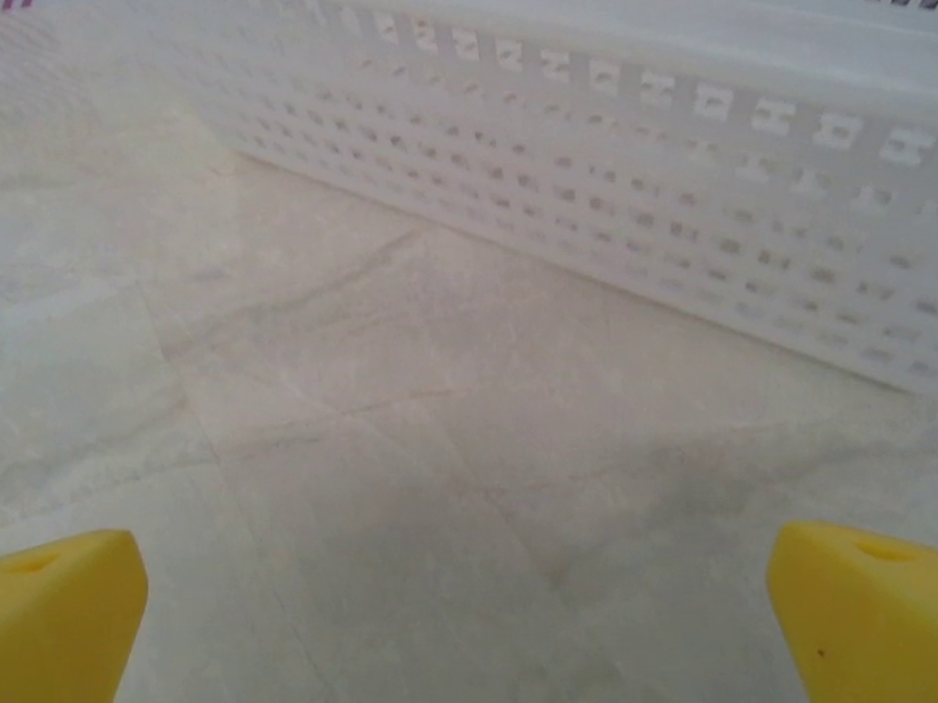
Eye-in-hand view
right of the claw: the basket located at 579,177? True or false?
True.
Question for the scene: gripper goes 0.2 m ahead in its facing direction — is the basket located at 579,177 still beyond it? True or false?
False.
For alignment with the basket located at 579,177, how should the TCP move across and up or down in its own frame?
Right 0.032 m and up 0.036 m.
